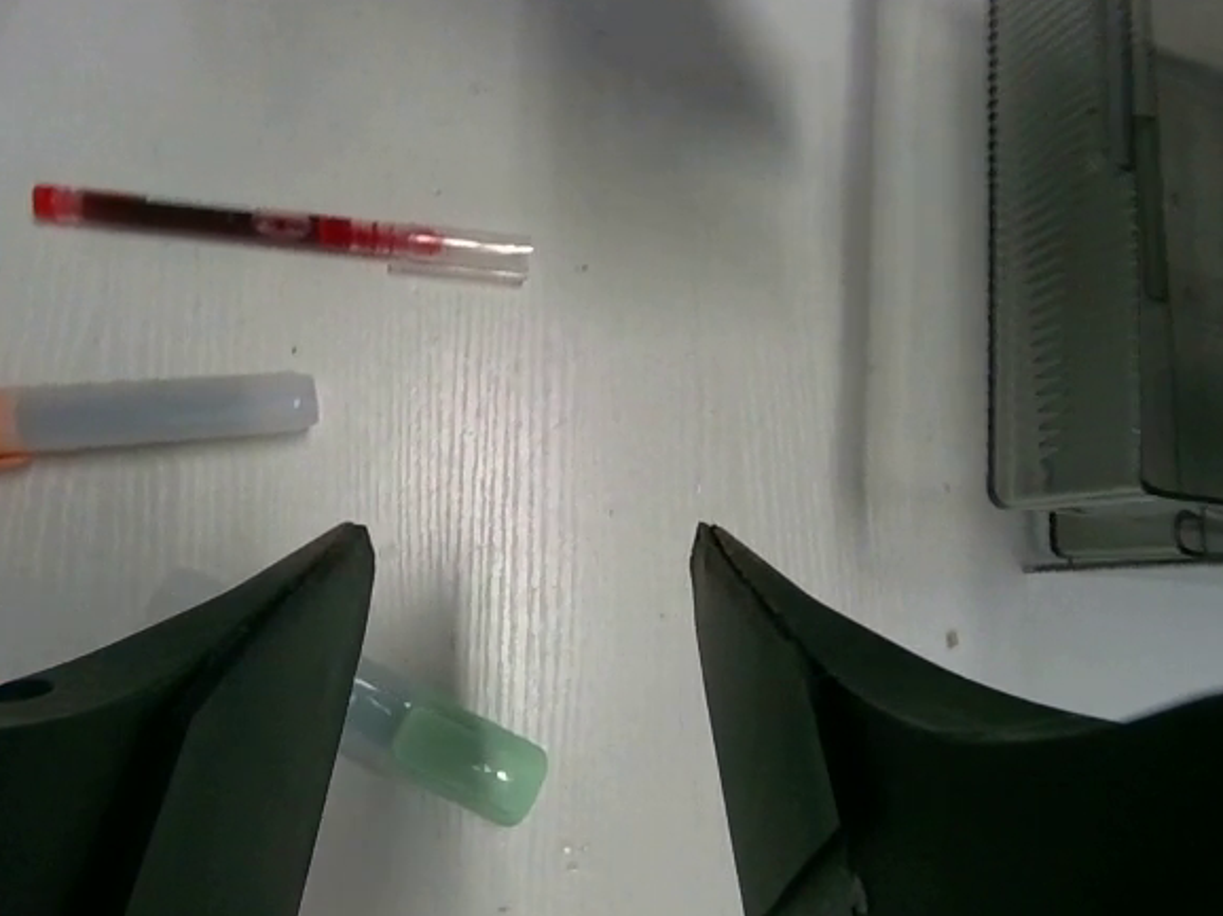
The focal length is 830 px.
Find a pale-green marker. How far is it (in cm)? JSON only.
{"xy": [449, 756], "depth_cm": 23.3}
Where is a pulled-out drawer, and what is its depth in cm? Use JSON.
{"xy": [1105, 252], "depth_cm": 26.4}
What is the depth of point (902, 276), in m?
0.320
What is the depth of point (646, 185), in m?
0.293
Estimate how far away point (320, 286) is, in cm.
25.2
